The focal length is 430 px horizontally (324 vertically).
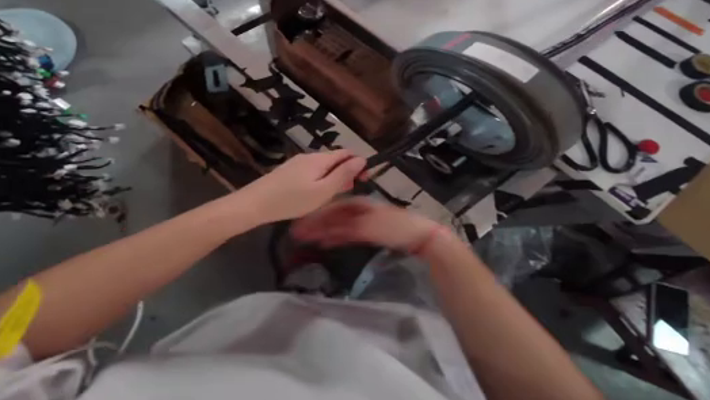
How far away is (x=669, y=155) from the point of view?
610 mm

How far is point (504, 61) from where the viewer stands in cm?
37.8

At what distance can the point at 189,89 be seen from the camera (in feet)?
3.25

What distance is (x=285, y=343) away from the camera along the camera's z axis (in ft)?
1.50

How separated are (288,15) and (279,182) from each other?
59.0cm

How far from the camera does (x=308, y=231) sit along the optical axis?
485 mm

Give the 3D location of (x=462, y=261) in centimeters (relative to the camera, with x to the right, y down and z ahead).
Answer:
(9.2, 6.5, 42.0)

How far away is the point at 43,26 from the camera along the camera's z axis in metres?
1.32

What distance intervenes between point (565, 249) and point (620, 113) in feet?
3.05

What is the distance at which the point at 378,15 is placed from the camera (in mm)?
574

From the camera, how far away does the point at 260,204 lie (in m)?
0.36

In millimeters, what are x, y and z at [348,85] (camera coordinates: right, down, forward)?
(-13, -287, 793)

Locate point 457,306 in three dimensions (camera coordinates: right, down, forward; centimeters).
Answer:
(8.4, 11.0, 42.1)

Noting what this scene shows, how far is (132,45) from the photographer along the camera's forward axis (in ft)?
4.42
